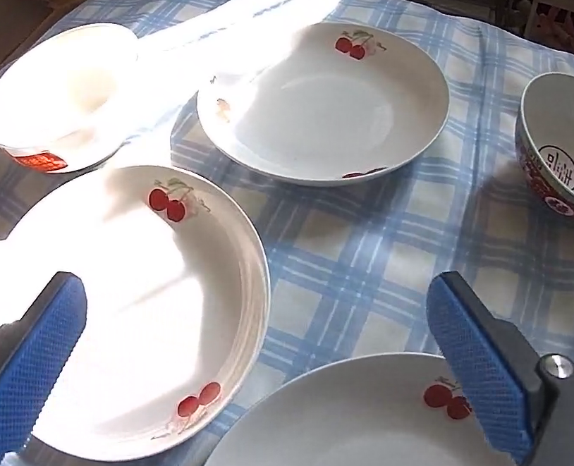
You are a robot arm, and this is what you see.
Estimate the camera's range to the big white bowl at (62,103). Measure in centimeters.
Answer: 34.3
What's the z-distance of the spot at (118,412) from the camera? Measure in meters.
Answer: 0.224
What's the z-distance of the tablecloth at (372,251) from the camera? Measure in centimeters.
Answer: 26.5
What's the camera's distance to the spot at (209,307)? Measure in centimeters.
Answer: 25.5
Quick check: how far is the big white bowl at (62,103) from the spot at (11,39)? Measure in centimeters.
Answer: 98.6
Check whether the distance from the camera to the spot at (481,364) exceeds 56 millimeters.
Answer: Yes.
